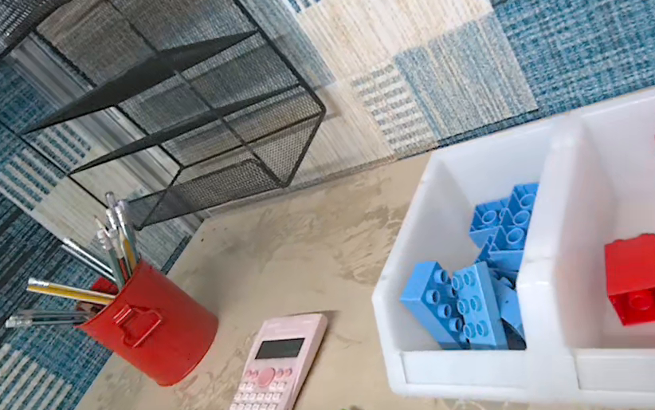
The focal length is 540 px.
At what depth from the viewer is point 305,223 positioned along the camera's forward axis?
27.32 inches

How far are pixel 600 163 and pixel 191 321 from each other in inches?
18.17

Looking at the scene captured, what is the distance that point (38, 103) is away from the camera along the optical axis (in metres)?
0.866

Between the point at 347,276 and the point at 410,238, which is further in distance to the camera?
the point at 347,276

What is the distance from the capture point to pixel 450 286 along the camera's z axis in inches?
14.68

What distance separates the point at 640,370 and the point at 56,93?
33.24 inches

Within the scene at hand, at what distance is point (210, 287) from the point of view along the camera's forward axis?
746mm

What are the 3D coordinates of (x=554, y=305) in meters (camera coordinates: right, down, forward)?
(0.124, 0.051, 0.276)

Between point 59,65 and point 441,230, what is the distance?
0.629 metres

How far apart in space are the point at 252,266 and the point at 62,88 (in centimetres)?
38.1

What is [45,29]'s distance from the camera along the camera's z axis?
2.532ft

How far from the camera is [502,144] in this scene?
0.395 meters

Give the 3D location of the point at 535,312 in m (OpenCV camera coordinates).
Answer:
(0.116, 0.056, 0.283)

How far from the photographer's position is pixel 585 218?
1.052 feet

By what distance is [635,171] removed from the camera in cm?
35.3

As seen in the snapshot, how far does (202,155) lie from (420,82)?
0.370 meters

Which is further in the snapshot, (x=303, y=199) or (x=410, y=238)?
(x=303, y=199)

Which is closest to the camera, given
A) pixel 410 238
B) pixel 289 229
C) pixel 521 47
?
pixel 410 238

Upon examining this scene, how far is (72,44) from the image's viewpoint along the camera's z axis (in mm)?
778

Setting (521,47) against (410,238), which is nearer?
(410,238)

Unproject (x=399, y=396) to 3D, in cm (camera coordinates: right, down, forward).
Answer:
(5.7, 13.5, 40.0)

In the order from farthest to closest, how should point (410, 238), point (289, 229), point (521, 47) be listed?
point (289, 229), point (521, 47), point (410, 238)

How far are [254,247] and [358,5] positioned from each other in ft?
1.074
